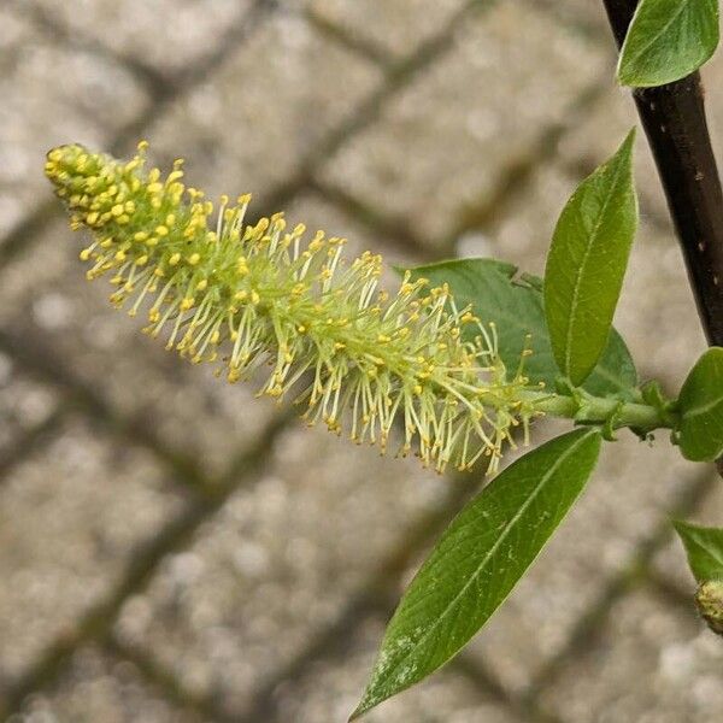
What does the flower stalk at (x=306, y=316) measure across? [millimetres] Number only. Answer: 15
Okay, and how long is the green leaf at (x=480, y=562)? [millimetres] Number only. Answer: 30
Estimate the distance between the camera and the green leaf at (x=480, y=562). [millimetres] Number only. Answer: 159
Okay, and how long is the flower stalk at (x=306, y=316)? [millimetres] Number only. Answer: 56
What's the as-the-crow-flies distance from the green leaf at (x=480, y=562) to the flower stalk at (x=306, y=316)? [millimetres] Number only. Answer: 26
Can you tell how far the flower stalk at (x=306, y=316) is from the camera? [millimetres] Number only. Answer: 167
